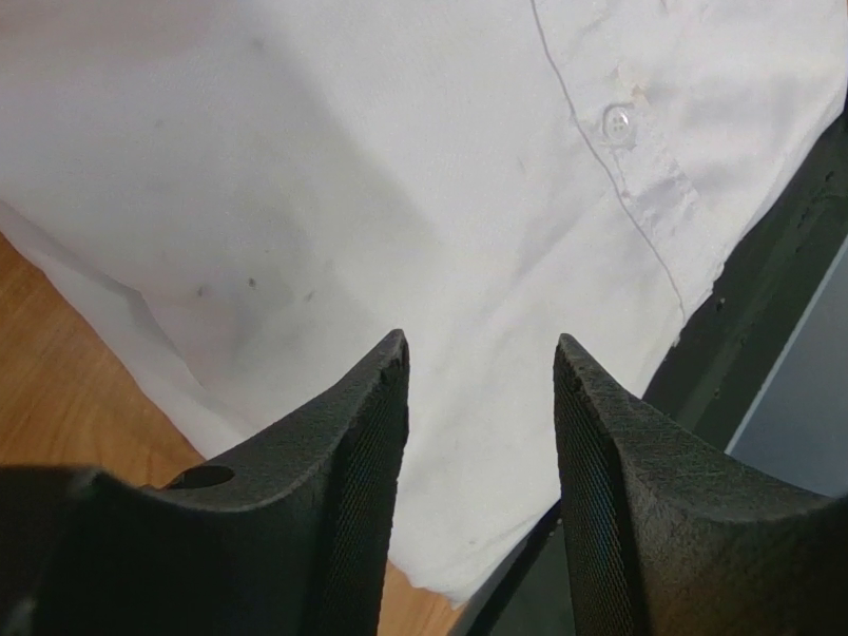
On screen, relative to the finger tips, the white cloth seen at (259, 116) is higher.
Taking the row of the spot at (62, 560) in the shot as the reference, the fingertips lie above it.
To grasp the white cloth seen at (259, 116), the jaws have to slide left.
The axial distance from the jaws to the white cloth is 3 cm.
